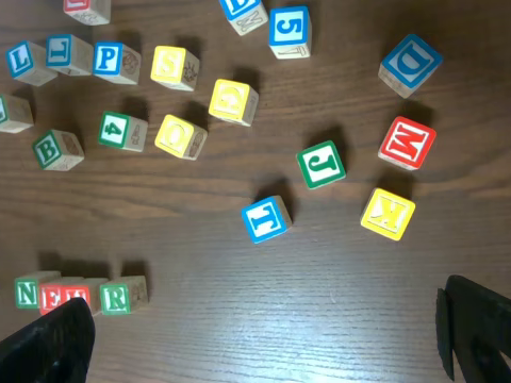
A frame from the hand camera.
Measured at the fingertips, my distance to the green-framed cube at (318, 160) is nineteen centimetres.
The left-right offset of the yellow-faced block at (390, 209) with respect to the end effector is ten centimetres to the right.
